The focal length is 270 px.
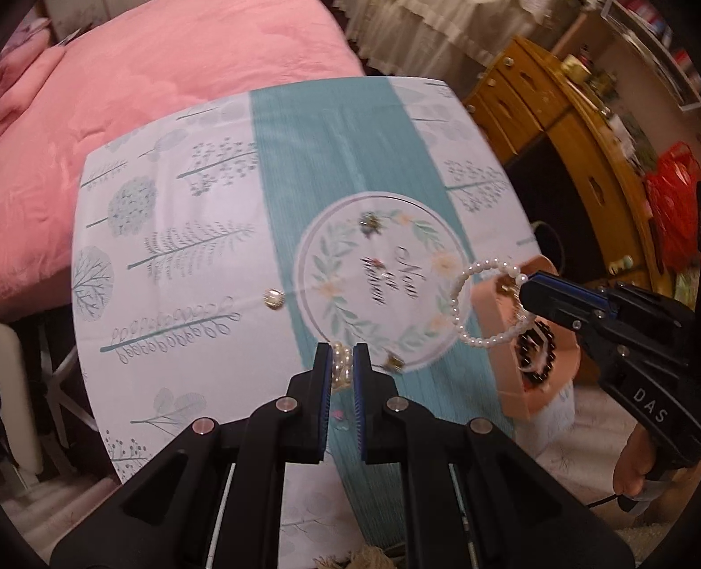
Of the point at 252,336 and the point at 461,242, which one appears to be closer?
the point at 252,336

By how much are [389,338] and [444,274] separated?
10.1 centimetres

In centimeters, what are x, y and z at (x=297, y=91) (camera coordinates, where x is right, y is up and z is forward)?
(-7.8, 29.0, 33.4)

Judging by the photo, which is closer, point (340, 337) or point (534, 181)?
point (340, 337)

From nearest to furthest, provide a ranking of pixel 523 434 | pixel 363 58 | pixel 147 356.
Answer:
1. pixel 147 356
2. pixel 523 434
3. pixel 363 58

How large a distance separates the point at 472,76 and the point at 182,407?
136.0cm

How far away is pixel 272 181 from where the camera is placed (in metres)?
0.295

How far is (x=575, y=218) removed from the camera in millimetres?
822

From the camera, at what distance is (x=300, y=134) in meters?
0.316

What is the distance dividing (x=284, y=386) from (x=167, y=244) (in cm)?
20.4

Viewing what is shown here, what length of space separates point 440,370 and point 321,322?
142mm

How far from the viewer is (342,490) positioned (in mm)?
237

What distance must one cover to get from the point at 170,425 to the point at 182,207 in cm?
24.8

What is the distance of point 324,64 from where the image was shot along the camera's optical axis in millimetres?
517

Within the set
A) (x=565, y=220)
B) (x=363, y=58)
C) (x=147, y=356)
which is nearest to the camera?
(x=147, y=356)

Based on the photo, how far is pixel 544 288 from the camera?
0.120 metres

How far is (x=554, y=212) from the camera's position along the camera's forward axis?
92.2 centimetres

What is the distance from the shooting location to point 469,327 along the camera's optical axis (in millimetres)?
302

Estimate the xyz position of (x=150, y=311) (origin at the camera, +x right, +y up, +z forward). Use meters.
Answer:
(-0.217, -0.031, 0.240)

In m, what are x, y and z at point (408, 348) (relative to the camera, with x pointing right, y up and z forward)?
(0.062, -0.069, 0.283)

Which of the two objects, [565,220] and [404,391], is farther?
[565,220]

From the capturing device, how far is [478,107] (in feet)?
2.806

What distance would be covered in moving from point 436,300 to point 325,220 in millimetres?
153
